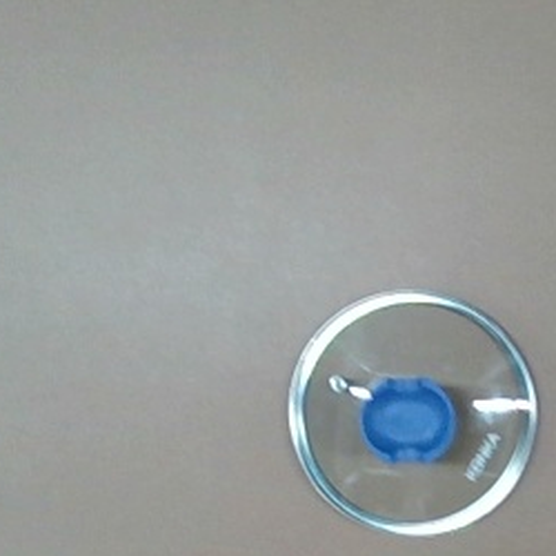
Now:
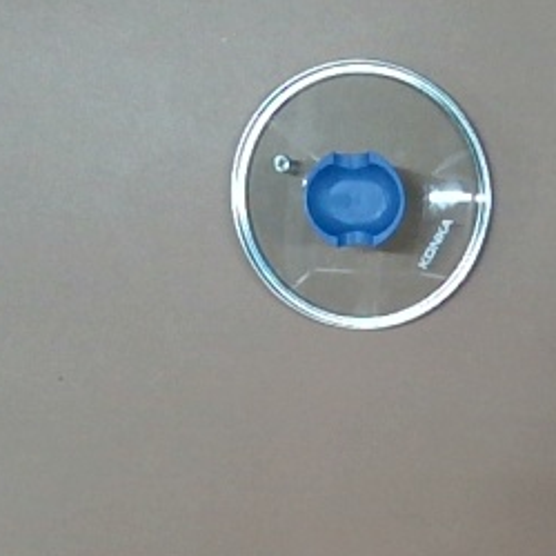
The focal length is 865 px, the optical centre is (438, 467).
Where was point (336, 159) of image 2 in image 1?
[391, 383]
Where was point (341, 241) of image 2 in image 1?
[394, 457]
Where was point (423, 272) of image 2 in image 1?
[470, 482]
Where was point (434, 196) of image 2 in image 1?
[481, 409]
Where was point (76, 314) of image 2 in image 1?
[137, 519]
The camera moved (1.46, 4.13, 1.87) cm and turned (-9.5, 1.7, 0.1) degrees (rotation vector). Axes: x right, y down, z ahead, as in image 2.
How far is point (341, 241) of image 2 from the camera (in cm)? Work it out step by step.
Same point in image 1: (394, 457)
Lens distortion: small
Without the rotation = (394, 457) rotated by (9.5, -1.7, -0.1) degrees = (367, 312)
Disparity in y = 312 - 241 = 71 px
Pixels from centre = 312 - 467 = -155 px
Depth = (focal length * move down - pixels from centre * move ahead) / disparity = (865 * 4.13 - (-155) * 1.87) / 71 = (3572.45 - (-289.85)) / 71 = 3862.3 / 71 = 54.4 cm
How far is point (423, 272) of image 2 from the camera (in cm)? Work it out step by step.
Same point in image 1: (470, 482)
Lens distortion: small
Without the rotation = (470, 482) rotated by (9.5, -1.7, -0.1) degrees = (444, 338)
Disparity in y = 338 - 272 = 66 px
Pixels from centre = 338 - 467 = -129 px
Depth = (focal length * move down - pixels from centre * move ahead) / disparity = (865 * 4.13 - (-129) * 1.87) / 66 = (3572.45 - (-241.23)) / 66 = 3813.68 / 66 = 57.8 cm
